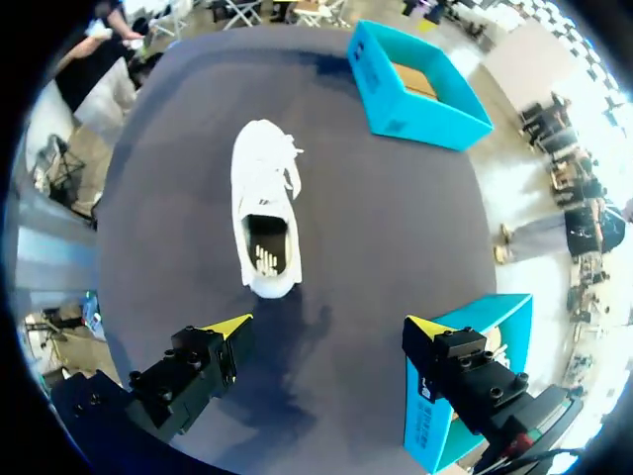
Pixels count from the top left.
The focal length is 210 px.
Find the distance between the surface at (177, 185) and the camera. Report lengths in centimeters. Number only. 29.7
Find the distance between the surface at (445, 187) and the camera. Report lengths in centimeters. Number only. 43.1
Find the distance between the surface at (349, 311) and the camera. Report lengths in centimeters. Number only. 33.8
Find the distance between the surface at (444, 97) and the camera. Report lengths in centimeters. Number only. 46.2
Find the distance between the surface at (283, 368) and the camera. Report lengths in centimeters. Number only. 29.8
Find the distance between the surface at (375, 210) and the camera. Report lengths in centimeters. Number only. 37.7
